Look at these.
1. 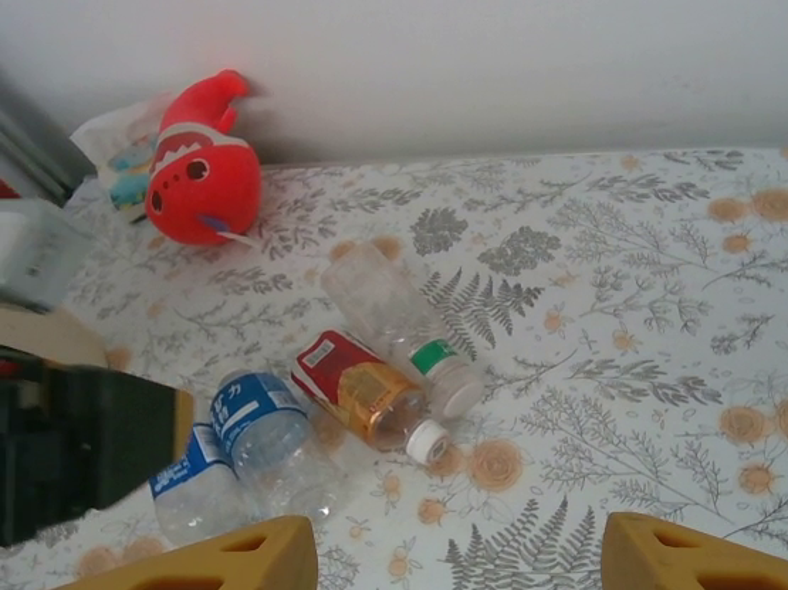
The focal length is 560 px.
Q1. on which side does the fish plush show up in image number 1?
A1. left

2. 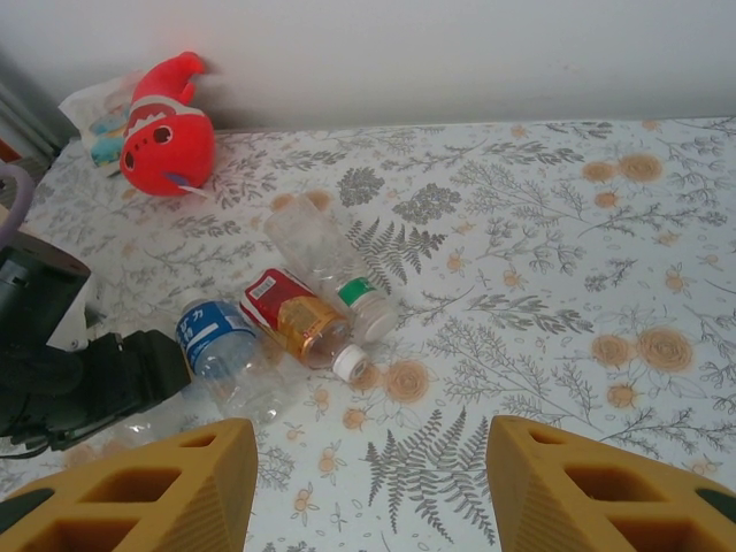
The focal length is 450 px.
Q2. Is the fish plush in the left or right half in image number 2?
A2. left

